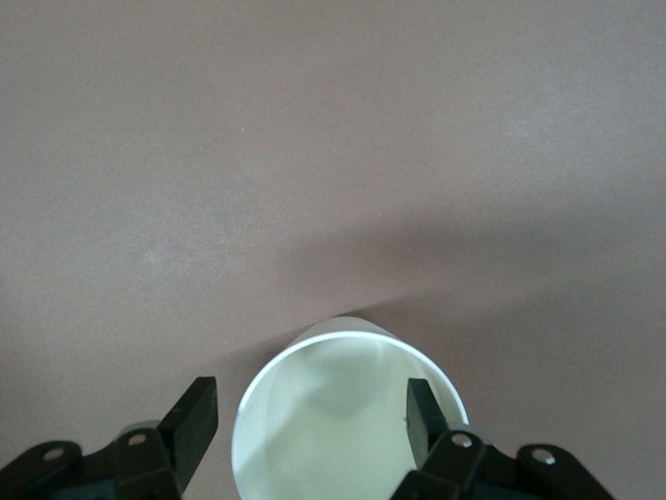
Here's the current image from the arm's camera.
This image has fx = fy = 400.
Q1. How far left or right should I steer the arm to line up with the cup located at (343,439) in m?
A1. right by 0.014

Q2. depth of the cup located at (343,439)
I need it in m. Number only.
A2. 0.191

